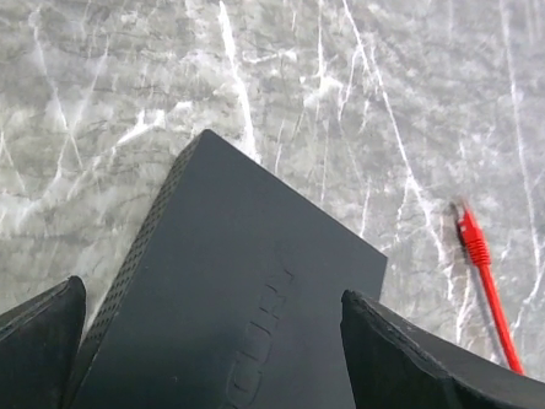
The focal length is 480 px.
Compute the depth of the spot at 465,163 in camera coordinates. Around 32.9 centimetres
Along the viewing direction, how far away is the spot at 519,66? Around 42.9 centimetres
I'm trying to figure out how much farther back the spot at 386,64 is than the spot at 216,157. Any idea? Around 13.7 centimetres
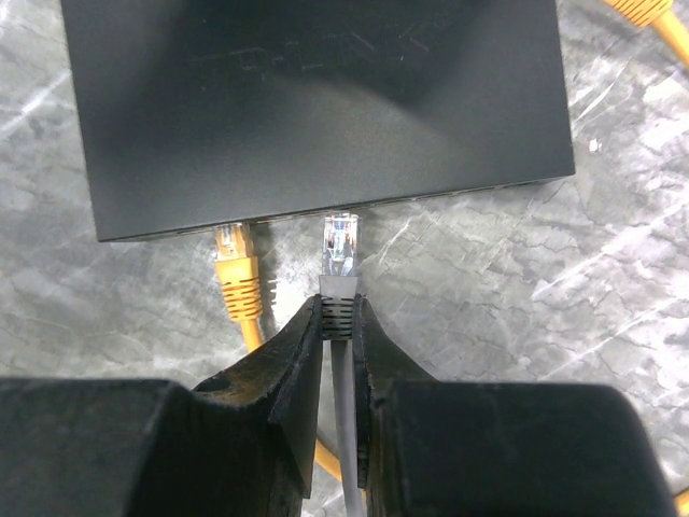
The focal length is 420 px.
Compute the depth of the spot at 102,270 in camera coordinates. Around 16.9 centimetres
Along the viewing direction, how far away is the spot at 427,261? Around 16.1 centimetres
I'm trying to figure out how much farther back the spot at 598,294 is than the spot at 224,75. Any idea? Around 2.1 centimetres
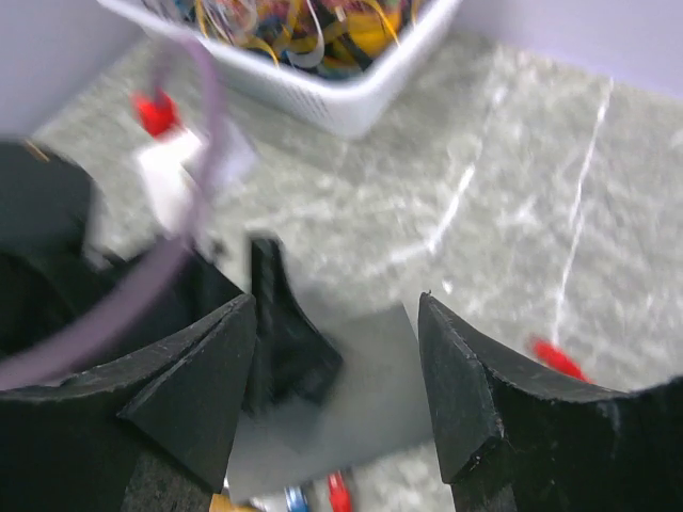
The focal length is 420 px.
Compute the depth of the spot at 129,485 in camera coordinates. Around 7.0 centimetres
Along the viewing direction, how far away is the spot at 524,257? Around 35.8 centimetres
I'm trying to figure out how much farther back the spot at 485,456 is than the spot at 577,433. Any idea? Around 2.6 centimetres
